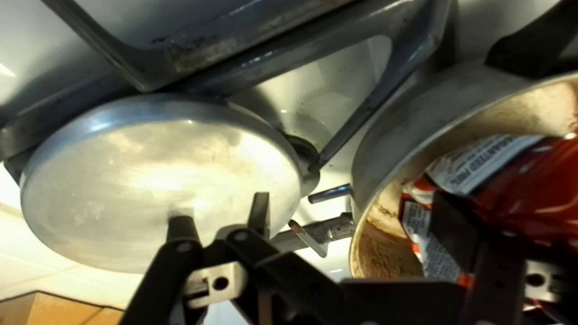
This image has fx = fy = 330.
**Who's farther from the camera here, the pot at pixel <388, 140> or the spot at <547, 222>?
1) the spot at <547, 222>
2) the pot at pixel <388, 140>**
2)

**Who's farther from the camera here, the spot at <170, 243> or the spot at <479, 16>?
1) the spot at <479, 16>
2) the spot at <170, 243>**
1)

**Who's farther from the camera here, the spot at <245, 247> or the spot at <163, 28>?
1) the spot at <245, 247>
2) the spot at <163, 28>**
2)

**Who's farther from the camera here, the spot at <179, 261> or the spot at <398, 131>?
1) the spot at <398, 131>
2) the spot at <179, 261>**
1)

**Give me the direct distance from the spot at <170, 243> to the pot at pixel <388, 140>.
1) 7.1 inches
2) 1.3 inches
3) 2.3 inches
4) 4.1 inches**
4)

**How far is the spot at <398, 131> to the spot at <479, 16>?
1) 0.4 inches
2) 1.5 inches
3) 0.8 inches
4) 2.7 inches**
4)

